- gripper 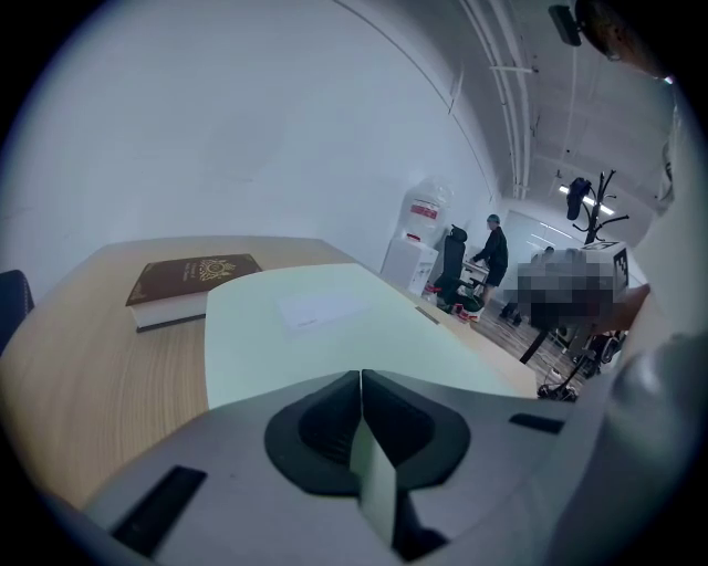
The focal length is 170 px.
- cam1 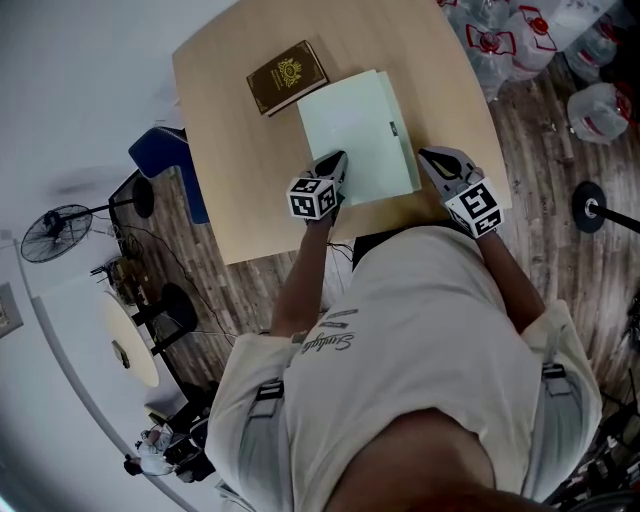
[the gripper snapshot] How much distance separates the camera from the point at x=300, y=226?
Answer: It's about 79.2 centimetres away.
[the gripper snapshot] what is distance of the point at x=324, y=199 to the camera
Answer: Somewhere near 80.3 centimetres.
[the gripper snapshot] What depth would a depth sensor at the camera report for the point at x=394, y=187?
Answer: It's about 104.6 centimetres away.
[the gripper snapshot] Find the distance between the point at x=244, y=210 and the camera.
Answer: 59.7 centimetres.
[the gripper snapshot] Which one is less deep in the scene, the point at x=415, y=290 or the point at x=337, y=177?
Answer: Pretty sure it's the point at x=337, y=177.
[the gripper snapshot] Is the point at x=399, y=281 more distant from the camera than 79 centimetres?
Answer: Yes.
